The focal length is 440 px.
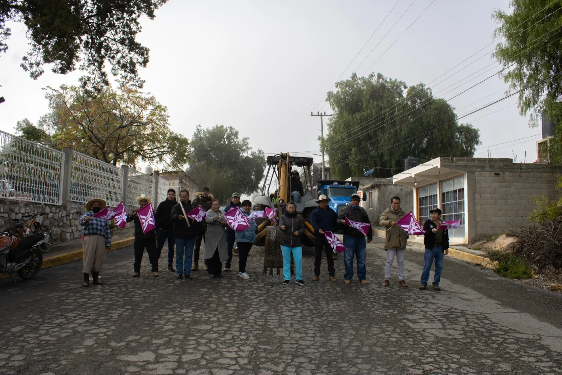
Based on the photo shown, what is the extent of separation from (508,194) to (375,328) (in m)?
14.2

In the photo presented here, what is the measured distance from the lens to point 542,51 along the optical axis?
50.9 ft

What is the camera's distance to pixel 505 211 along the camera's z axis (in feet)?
56.8

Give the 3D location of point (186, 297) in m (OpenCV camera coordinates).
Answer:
(-1.50, 1.75, 7.04)

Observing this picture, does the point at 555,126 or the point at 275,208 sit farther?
the point at 555,126

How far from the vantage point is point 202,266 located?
34.9 feet

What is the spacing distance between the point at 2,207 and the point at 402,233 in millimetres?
8717

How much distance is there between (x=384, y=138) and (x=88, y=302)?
36855mm

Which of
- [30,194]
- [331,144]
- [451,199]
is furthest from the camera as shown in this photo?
[331,144]

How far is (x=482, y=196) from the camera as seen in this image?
17328 mm

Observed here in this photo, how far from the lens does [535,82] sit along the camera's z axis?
632 inches

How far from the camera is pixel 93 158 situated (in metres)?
15.7

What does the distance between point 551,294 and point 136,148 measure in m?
25.9

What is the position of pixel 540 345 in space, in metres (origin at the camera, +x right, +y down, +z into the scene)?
(3.03, 1.84, 5.14)

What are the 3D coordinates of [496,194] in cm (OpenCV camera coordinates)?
(845, 26, 1734)

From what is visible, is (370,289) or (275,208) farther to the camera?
(275,208)

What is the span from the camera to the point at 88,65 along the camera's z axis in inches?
615

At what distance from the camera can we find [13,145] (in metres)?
10.5

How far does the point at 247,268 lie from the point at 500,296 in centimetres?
537

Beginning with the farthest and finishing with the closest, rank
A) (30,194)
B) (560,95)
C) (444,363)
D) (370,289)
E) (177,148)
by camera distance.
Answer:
(177,148)
(560,95)
(30,194)
(370,289)
(444,363)

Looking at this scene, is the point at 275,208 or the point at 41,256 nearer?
the point at 41,256

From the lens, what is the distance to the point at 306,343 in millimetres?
4883

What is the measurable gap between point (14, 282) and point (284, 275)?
489cm
